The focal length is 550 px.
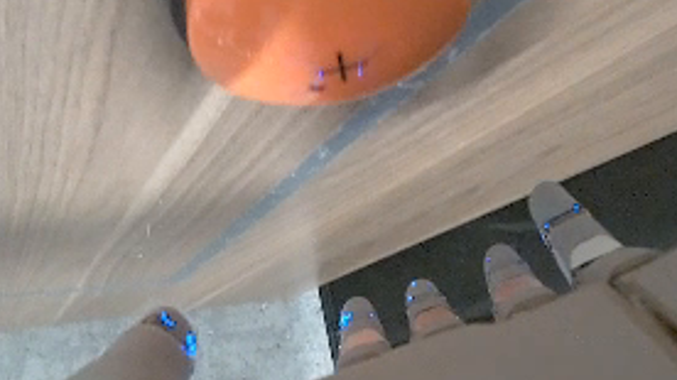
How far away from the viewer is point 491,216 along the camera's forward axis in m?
0.539

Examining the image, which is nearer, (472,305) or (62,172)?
(62,172)

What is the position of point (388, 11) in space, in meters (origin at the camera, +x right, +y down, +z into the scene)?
(0.012, -0.039, 0.130)

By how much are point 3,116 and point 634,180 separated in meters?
0.409

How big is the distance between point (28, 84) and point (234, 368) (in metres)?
0.680

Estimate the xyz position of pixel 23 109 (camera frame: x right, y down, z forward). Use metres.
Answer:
(-0.118, -0.028, 0.213)

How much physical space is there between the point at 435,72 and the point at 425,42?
0.321 ft

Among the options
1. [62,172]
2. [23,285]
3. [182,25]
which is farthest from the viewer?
[23,285]

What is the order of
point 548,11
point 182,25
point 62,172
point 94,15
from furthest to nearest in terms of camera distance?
point 62,172
point 548,11
point 94,15
point 182,25

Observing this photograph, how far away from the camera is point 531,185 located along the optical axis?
1.504 ft

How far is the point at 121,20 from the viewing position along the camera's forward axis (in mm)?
174

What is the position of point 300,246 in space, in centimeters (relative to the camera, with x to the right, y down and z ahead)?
(-3.5, 5.0, 52.6)

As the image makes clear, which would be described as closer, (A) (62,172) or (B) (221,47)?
(B) (221,47)

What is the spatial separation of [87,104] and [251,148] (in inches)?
3.42

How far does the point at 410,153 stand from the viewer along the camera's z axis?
1.099 feet

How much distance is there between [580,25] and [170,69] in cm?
16.4

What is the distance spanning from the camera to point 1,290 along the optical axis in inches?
19.06

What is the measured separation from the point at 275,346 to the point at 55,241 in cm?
52.1

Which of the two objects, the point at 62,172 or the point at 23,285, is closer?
the point at 62,172

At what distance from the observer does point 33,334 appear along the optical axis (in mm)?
701

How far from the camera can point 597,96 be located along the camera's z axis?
0.972ft

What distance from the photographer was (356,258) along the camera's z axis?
652mm

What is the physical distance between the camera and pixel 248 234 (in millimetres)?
455
